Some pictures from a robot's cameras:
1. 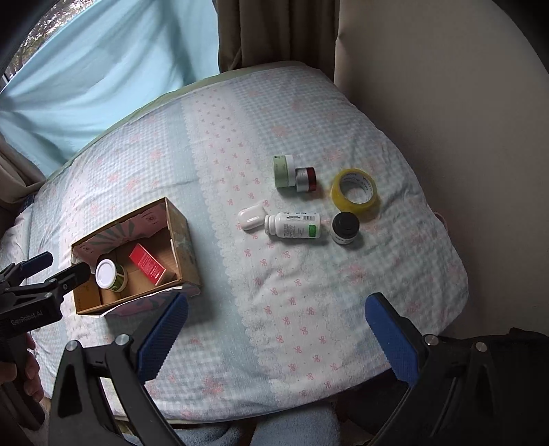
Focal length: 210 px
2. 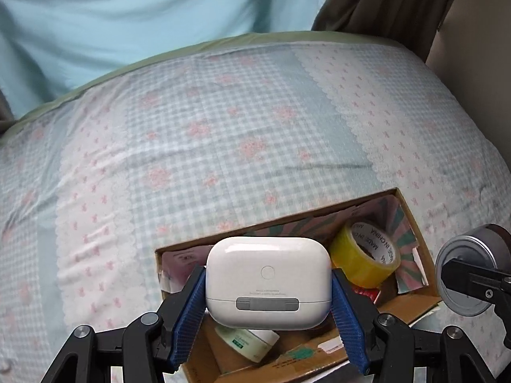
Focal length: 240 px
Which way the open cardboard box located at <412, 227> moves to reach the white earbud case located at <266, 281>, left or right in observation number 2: left.
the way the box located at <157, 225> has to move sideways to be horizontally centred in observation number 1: right.
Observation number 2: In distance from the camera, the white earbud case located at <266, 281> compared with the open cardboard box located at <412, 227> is closer.
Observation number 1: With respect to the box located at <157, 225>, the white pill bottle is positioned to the right in the frame.
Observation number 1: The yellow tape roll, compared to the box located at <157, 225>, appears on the right side in the image.
